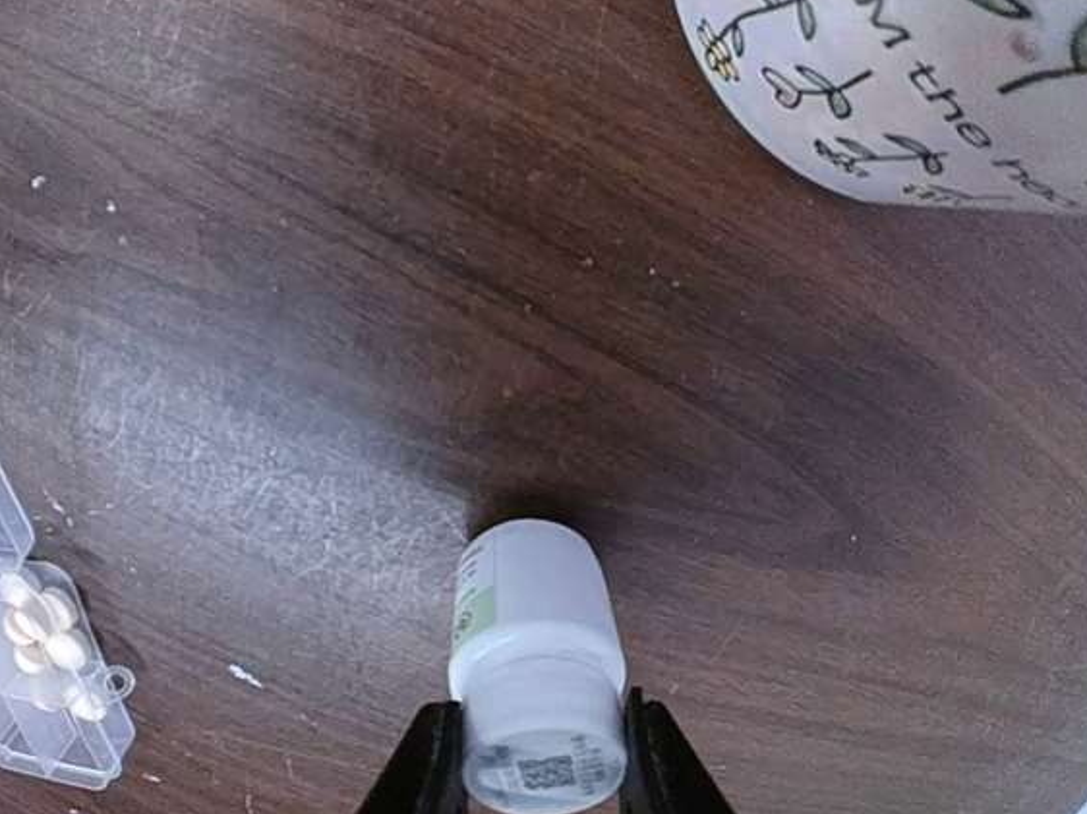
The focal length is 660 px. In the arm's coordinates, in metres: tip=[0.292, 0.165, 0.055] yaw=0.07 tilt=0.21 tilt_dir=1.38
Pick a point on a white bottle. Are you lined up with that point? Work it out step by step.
White bottle: at (538, 673)
Going straight down, the gripper lands at: (544, 730)
Offset right in the image ≈ -0.001 m
Offset up in the image ≈ 0.013 m
Image right, in the arm's axes = (cos(yaw), sin(yaw)) = (cos(0.07), sin(0.07)) = (0.998, 0.070)
Image up, in the arm's axes = (-sin(yaw), cos(yaw)) = (-0.070, 0.998)
Move = offset right · image right + offset up · image up = -0.001 · (0.998, 0.070) + 0.013 · (-0.070, 0.998) = (-0.002, 0.013) m
New position = tip + move = (0.292, 0.165) + (-0.002, 0.013) = (0.290, 0.178) m
Distance to move = √((-0.002)² + 0.013²) = 0.013 m
Lined up (within 0.02 m)? 0.013 < 0.02, so yes
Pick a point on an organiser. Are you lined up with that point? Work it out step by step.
Organiser: at (53, 722)
Going straight down, the gripper lands at: (544, 730)
Offset right in the image ≈ -0.134 m
Offset up in the image ≈ -0.045 m
Image right, in the arm's axes = (cos(yaw), sin(yaw)) = (cos(0.07), sin(0.07)) = (0.998, 0.070)
Image up, in the arm's axes = (-sin(yaw), cos(yaw)) = (-0.070, 0.998)
Move = offset right · image right + offset up · image up = -0.134 · (0.998, 0.070) + (-0.045) · (-0.070, 0.998) = (-0.131, -0.054) m
New position = tip + move = (0.292, 0.165) + (-0.131, -0.054) = (0.161, 0.111) m
Distance to move = √((-0.131)² + (-0.054)²) = 0.142 m
Lined up (within 0.02 m)? 0.142 ≥ 0.02, so no
